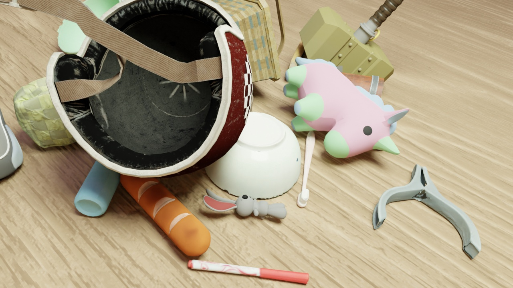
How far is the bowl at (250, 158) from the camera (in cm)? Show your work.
Edges: (288, 126), (233, 195)
True size across the view ~ 13.4 cm
Size in pixels = sqrt((288 - 233)**2 + (195 - 126)**2) = 88 px
Focal length ~ 370 px
Depth = focal length * true size / size in pixels = 370 * 13.4 / 88 = 56.3 cm
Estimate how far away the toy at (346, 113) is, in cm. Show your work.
Edges: (285, 84), (399, 153)
True size across the view ~ 22.6 cm
Size in pixels = sqrt((399 - 285)**2 + (153 - 84)**2) = 133 px
Depth = focal length * true size / size in pixels = 370 * 22.6 / 133 = 62.9 cm
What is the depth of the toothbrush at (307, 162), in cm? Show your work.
Edges: (313, 131), (301, 207)
True size across the view ~ 12.3 cm
Size in pixels = sqrt((313 - 301)**2 + (207 - 131)**2) = 77 px
Depth = focal length * true size / size in pixels = 370 * 12.3 / 77 = 59.1 cm
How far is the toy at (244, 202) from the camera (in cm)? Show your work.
Edges: (203, 200), (286, 211)
True size across the view ~ 11.3 cm
Size in pixels = sqrt((286 - 203)**2 + (211 - 200)**2) = 84 px
Depth = focal length * true size / size in pixels = 370 * 11.3 / 84 = 49.8 cm
